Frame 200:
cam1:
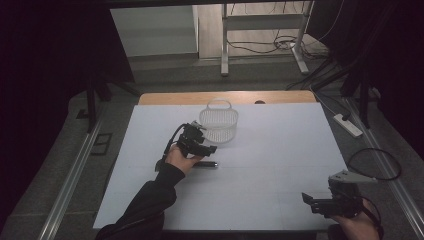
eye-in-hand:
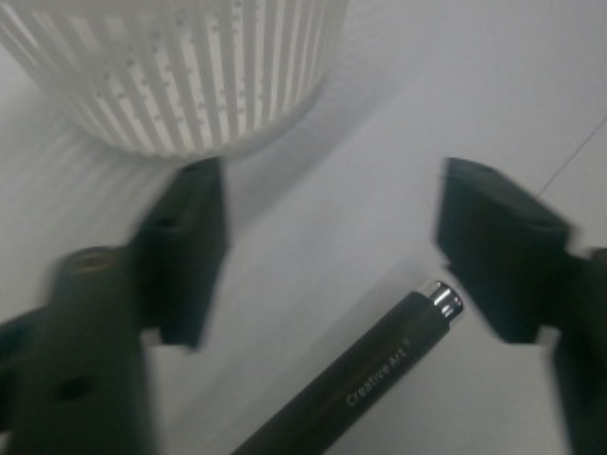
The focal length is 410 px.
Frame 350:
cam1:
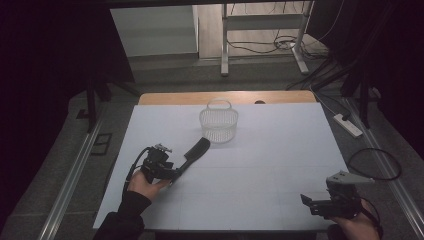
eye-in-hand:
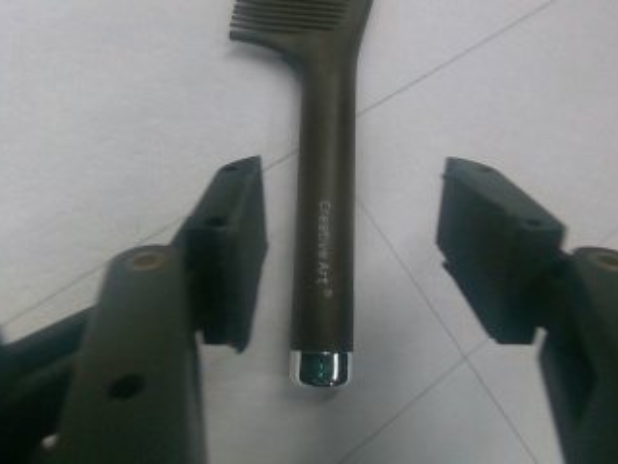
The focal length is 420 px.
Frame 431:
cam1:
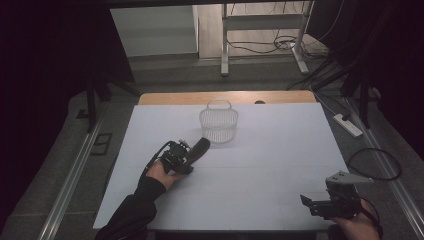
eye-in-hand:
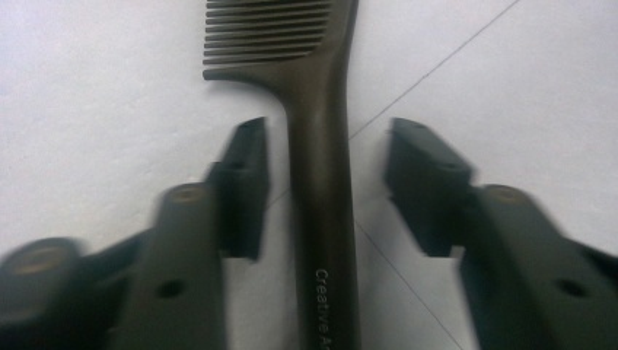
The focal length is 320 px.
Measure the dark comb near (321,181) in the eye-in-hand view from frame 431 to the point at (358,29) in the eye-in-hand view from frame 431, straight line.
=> 5.5 centimetres.
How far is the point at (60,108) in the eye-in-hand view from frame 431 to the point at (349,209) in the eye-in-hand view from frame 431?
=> 10.2 centimetres.
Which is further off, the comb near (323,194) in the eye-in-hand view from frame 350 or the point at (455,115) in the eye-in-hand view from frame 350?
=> The point at (455,115) in the eye-in-hand view from frame 350.
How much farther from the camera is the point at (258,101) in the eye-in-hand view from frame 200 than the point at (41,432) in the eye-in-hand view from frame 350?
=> 7.9 centimetres.
